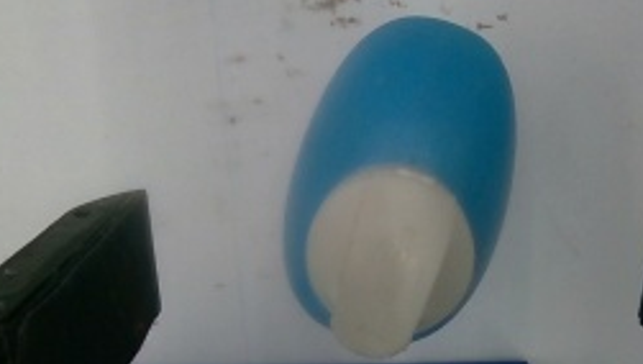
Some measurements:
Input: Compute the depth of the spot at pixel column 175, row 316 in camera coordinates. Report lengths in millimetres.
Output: 332 millimetres
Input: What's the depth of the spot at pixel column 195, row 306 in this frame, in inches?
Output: 13.0 inches
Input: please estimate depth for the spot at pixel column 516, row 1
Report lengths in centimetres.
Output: 29.1 centimetres
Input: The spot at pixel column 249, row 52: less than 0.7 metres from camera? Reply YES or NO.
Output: YES
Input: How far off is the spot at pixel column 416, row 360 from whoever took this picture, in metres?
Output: 0.325 metres
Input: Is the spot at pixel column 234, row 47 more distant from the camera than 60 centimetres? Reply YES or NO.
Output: NO
